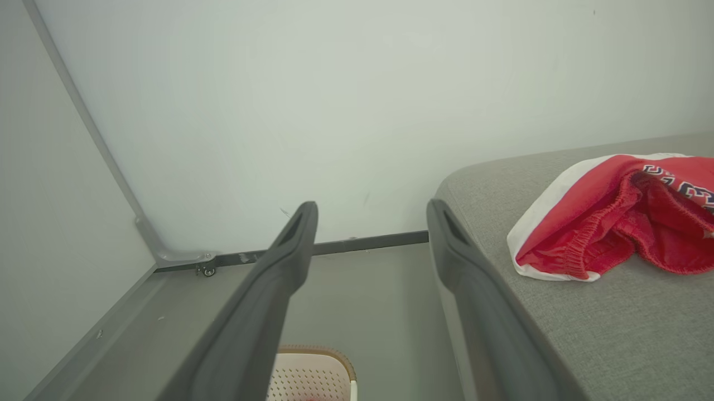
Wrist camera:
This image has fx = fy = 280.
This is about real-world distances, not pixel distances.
Compute the norm of the vector from the spot at pixel (412,354) to the spot at pixel (84,160). No need to be exact. -> about 1042 millimeters
What's the camera's distance to the spot at pixel (601,111)? No need to be exact. -> about 690 millimeters
Tell me which of the spot at pixel (412,354) and the spot at pixel (341,97) is more distant from the lens. -> the spot at pixel (341,97)
Which has the lower depth value, the spot at pixel (84,160) or the spot at pixel (336,14)? -> the spot at pixel (336,14)
Estimate depth: the spot at pixel (418,64). No need to be exact. -> about 669 millimeters
what is distance of the spot at pixel (632,102) to the camera
No need to be exact. -> about 672 millimeters
